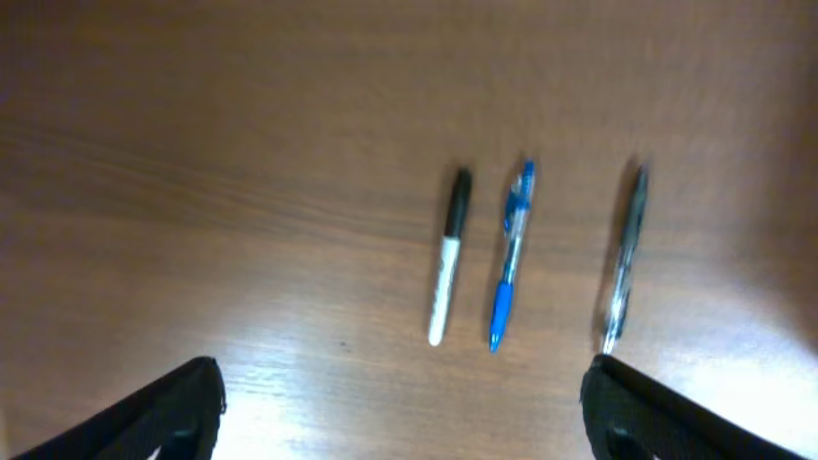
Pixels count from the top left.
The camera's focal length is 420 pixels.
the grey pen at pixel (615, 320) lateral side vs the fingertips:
right
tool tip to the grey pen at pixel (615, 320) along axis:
6.4 inches
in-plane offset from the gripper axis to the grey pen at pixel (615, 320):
right 5.7 inches and down 4.4 inches
